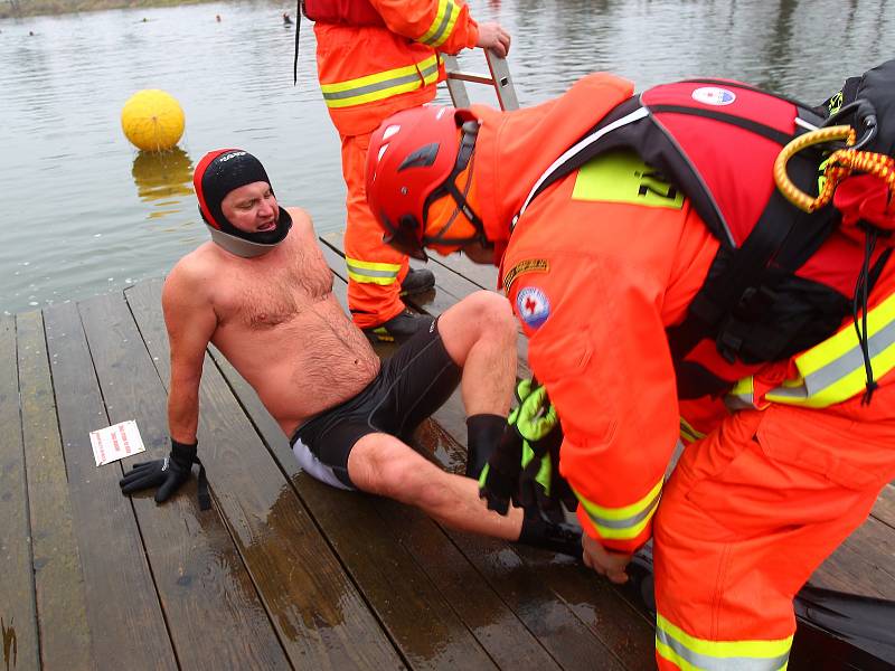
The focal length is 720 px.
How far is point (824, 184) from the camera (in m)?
1.23
